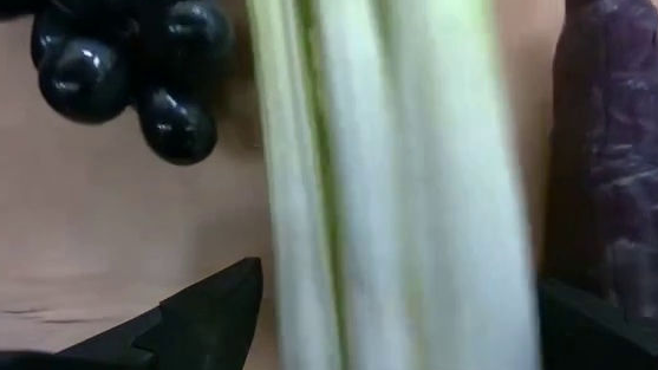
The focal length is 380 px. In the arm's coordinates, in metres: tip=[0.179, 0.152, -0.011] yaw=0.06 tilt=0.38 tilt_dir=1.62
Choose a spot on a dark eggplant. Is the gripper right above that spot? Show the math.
Dark eggplant: pixel (626, 173)
Where the gripper would land: (386, 277)
Offset right in the picture ≈ 0.054 m
Offset up in the picture ≈ 0.027 m
Picture right, in the arm's axes = (cos(yaw), sin(yaw)) = (cos(0.06), sin(0.06)) = (0.998, 0.060)
Picture up, in the arm's axes = (-sin(yaw), cos(yaw)) = (-0.060, 0.998)
Move = offset right × picture right + offset up × picture up = 0.054 × (0.998, 0.060) + 0.027 × (-0.060, 0.998) = (0.052, 0.030) m
New position = tip + move = (0.179, 0.152) + (0.052, 0.030) = (0.231, 0.182) m
Length of the move = √(0.052² + 0.030²) = 0.060 m
Lined up (within 0.02 m)? 0.060 ≥ 0.02, so no
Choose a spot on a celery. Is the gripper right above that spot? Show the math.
Celery: pixel (396, 173)
Where the gripper would land: (386, 277)
Offset right in the picture ≈ 0.000 m
Offset up in the picture ≈ 0.027 m
Picture right, in the arm's axes = (cos(yaw), sin(yaw)) = (cos(0.06), sin(0.06)) = (0.998, 0.060)
Picture up, in the arm's axes = (-sin(yaw), cos(yaw)) = (-0.060, 0.998)
Move = offset right × picture right + offset up × picture up = 0.000 × (0.998, 0.060) + 0.027 × (-0.060, 0.998) = (-0.002, 0.027) m
New position = tip + move = (0.179, 0.152) + (-0.002, 0.027) = (0.177, 0.179) m
Length of the move = √((-0.002)² + 0.027²) = 0.027 m
Lined up (within 0.02 m)? 0.027 ≥ 0.02, so no
